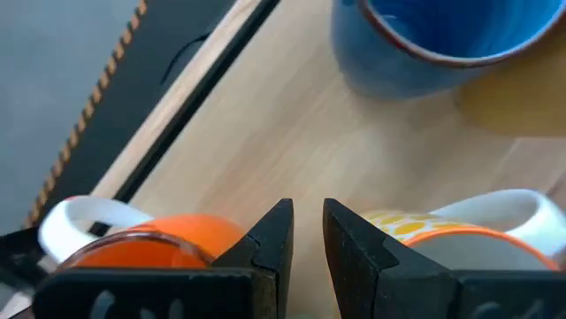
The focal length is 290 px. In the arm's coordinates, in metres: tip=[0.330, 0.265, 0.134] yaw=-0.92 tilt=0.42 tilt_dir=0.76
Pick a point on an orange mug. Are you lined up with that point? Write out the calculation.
Orange mug: at (151, 239)
Where the gripper would land: (306, 198)
Offset right in the image: about -0.061 m
Offset up in the image: about -0.010 m
Image right, in the arm's axes = (cos(yaw), sin(yaw)) = (cos(-0.92), sin(-0.92)) = (0.606, -0.796)
Image up, in the arm's axes = (-sin(yaw), cos(yaw)) = (0.796, 0.606)
Move = offset right * image right + offset up * image up = -0.061 * (0.606, -0.796) + (-0.010) * (0.796, 0.606) = (-0.045, 0.042) m
Goal = tip + move = (0.330, 0.265) + (-0.045, 0.042) = (0.285, 0.307) m
Distance to move = sqrt((-0.045)^2 + 0.042^2) = 0.062 m
Lined up (within 0.02 m)? 0.062 >= 0.02, so no
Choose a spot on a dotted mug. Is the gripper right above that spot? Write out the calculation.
Dotted mug: at (460, 235)
Where the gripper would land: (306, 198)
Offset right in the image: about 0.050 m
Offset up in the image: about -0.007 m
Image right, in the arm's axes = (cos(yaw), sin(yaw)) = (cos(-0.92), sin(-0.92)) = (0.606, -0.796)
Image up, in the arm's axes = (-sin(yaw), cos(yaw)) = (0.796, 0.606)
Move = offset right * image right + offset up * image up = 0.050 * (0.606, -0.796) + (-0.007) * (0.796, 0.606) = (0.025, -0.044) m
Goal = tip + move = (0.330, 0.265) + (0.025, -0.044) = (0.355, 0.221) m
Distance to move = sqrt(0.025^2 + (-0.044)^2) = 0.051 m
Lined up (within 0.02 m)? 0.051 >= 0.02, so no
